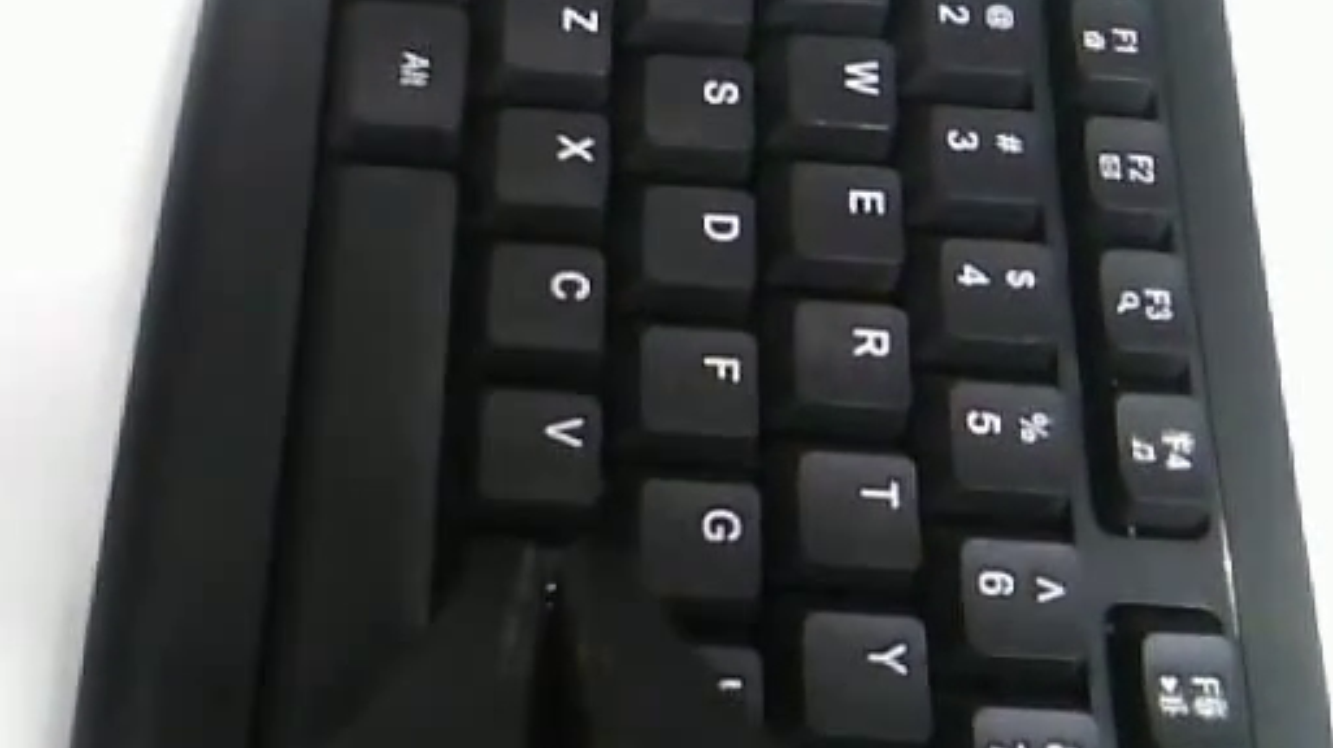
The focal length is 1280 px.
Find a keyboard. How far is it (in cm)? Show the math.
Pixel: (718, 112)
Edges: (148, 299), (1279, 404)
Apparent size = √((1279 − 148)² + (404 − 299)²) = 1136 px
Actual size ≈ 14.4 cm
Depth = focal length × actual size ÷ apparent size = 1280 × 14.4 ÷ 1136 = 16.2 cm
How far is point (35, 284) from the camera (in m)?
0.17
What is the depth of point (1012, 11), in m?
0.17
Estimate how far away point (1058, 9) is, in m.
0.18
